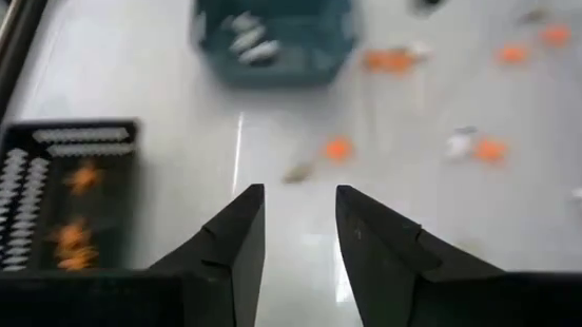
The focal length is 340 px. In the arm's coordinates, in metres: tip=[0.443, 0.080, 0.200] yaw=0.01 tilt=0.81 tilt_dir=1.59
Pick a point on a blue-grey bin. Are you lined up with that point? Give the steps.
Blue-grey bin: at (273, 27)
Spot straight below the gripper: (287, 267)
Gap right in the image: about -0.011 m
Gap up in the image: about 0.247 m
Image right, in the arm's axes = (cos(yaw), sin(yaw)) = (cos(0.01), sin(0.01)) = (1.000, 0.010)
Image up, in the arm's axes = (-sin(yaw), cos(yaw)) = (-0.010, 1.000)
Move = gap right * image right + gap up * image up = -0.011 * (1.000, 0.010) + 0.247 * (-0.010, 1.000) = (-0.013, 0.247) m
Goal = tip + move = (0.443, 0.080) + (-0.013, 0.247) = (0.430, 0.327) m
Distance to move = sqrt((-0.013)^2 + 0.247^2) = 0.247 m
Lined up (within 0.02 m)? 0.247 >= 0.02, so no
